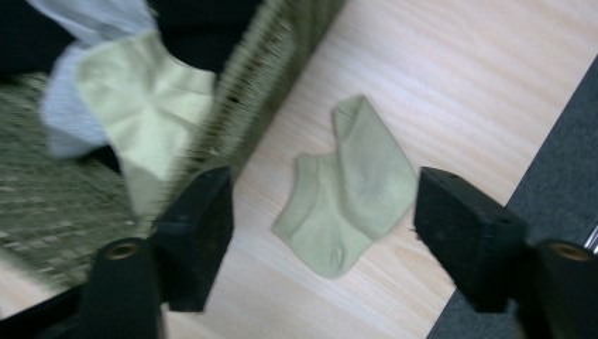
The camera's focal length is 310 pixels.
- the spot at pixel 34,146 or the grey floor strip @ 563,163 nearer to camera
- The nearer one is the spot at pixel 34,146.
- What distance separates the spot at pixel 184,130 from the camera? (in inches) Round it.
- Maybe 9 inches.
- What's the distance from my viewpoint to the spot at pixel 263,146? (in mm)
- I'd say 249 millimetres.
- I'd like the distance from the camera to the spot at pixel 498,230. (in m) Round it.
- That's 0.07 metres.
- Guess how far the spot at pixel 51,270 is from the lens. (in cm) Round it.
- It's roughly 15 centimetres from the lens.
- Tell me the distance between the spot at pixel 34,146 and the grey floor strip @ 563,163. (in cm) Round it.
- Roughly 114 centimetres in a straight line.
